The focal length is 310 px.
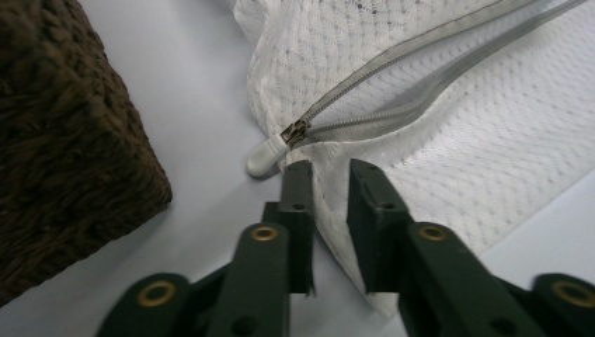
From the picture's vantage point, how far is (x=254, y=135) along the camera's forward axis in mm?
134

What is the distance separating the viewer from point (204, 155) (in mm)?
128

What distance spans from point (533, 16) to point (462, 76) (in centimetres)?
7.3

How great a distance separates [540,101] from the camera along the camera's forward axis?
14.3 cm

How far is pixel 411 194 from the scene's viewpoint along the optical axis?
10.8 centimetres

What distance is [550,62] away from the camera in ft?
0.52

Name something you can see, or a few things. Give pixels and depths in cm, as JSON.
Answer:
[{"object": "grey zipper", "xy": [403, 118], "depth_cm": 11.9}]

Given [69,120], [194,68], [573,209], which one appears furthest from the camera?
[194,68]

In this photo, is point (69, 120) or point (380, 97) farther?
point (380, 97)

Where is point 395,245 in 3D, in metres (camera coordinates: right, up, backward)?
(0.021, -0.017, -0.066)

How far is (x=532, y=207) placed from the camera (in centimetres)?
12.1

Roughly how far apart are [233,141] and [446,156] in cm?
8.8

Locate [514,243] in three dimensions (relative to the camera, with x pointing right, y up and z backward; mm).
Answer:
(83, -29, -116)

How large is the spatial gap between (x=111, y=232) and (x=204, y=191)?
0.03m

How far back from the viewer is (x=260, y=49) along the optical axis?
0.12m

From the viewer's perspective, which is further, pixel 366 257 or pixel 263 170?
pixel 263 170

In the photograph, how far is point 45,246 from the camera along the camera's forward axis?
8.9 cm

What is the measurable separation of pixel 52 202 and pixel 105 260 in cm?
3.5
